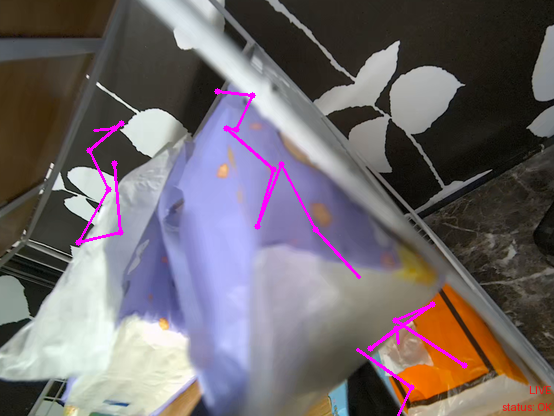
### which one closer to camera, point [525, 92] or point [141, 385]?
Point [141, 385].

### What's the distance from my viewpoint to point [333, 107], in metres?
0.310 m.

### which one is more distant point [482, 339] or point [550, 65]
Point [550, 65].

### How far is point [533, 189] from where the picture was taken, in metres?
0.270 m.

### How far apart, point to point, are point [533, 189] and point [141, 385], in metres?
0.413 m.

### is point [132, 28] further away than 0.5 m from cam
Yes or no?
No.

